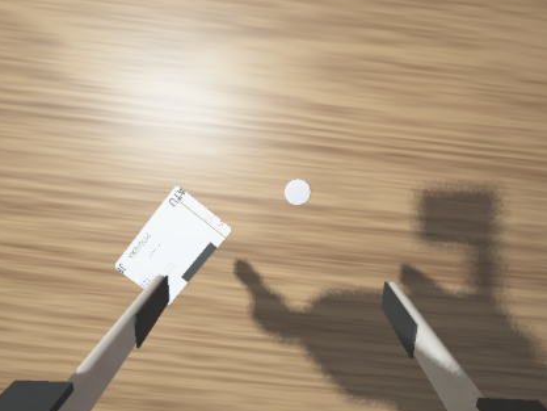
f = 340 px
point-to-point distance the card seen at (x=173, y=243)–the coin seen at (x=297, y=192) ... 0.11 meters.
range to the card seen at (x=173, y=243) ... 0.27 meters.
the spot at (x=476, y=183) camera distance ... 0.26 meters.
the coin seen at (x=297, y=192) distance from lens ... 0.26 meters.
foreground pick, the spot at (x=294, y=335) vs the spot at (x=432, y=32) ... The spot at (x=432, y=32).
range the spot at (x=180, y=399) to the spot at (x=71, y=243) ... 0.17 meters.
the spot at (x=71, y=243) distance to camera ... 0.27 meters.
